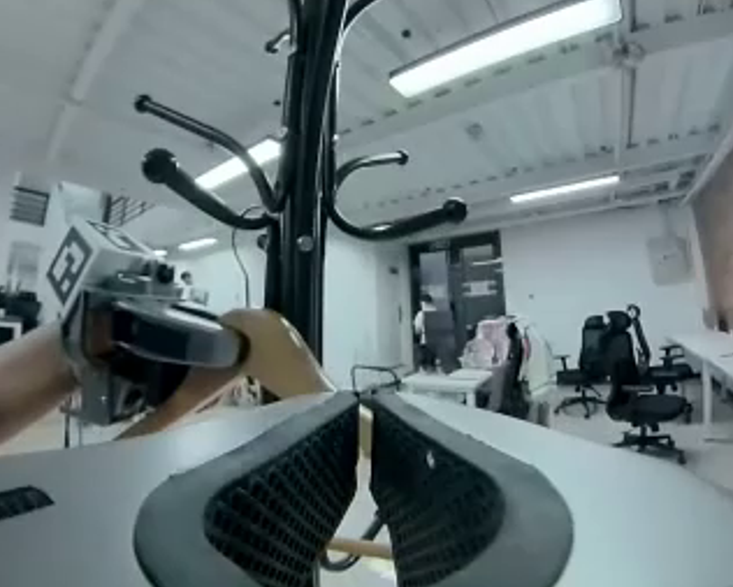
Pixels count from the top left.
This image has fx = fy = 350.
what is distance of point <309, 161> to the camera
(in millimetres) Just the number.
253
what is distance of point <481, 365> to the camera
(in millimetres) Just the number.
3174
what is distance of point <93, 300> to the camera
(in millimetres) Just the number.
217
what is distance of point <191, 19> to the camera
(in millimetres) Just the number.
1459
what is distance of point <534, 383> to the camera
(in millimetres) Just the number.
2507
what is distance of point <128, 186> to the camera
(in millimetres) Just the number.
3514
